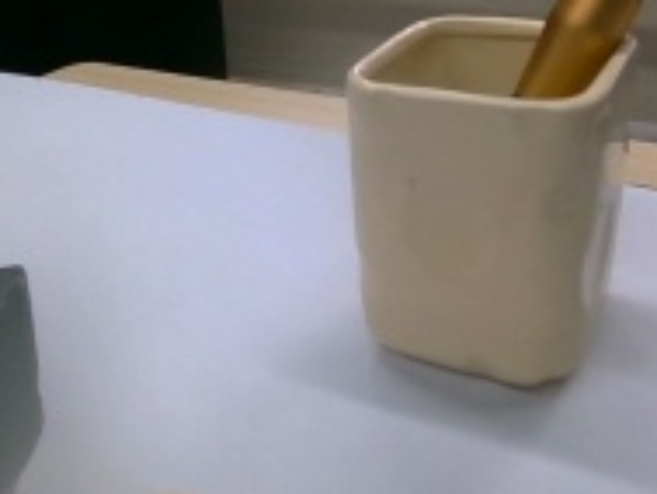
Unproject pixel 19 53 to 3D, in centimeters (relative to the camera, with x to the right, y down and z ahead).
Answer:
(-48.4, -30.2, 117.8)

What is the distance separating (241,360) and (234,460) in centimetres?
5.1

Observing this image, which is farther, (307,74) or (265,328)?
(307,74)

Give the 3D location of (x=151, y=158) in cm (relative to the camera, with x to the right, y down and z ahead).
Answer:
(-10.9, -5.5, 46.7)

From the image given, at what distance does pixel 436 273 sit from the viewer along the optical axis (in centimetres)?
24.9

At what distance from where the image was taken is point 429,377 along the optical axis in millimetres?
277

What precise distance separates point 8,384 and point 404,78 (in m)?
0.220

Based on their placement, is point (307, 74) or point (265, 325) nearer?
point (265, 325)

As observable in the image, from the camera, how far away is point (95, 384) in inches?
11.42

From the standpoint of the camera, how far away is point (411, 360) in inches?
11.28

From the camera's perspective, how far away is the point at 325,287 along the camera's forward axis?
1.087ft

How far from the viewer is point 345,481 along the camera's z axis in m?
0.240

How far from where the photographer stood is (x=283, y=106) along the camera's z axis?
23.20 inches

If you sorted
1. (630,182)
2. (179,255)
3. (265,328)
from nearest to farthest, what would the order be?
(265,328) → (179,255) → (630,182)

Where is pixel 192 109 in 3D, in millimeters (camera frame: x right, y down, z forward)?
(-95, -97, 532)

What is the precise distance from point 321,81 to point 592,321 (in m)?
1.574

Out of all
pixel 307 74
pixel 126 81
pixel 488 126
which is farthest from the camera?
pixel 307 74

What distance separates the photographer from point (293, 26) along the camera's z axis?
5.730 feet

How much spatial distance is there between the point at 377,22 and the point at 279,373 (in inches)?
57.25

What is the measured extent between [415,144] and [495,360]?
0.081 m

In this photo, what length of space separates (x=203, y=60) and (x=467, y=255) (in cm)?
127.6

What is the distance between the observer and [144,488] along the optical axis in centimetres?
24.4

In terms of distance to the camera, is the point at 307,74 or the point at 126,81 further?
the point at 307,74
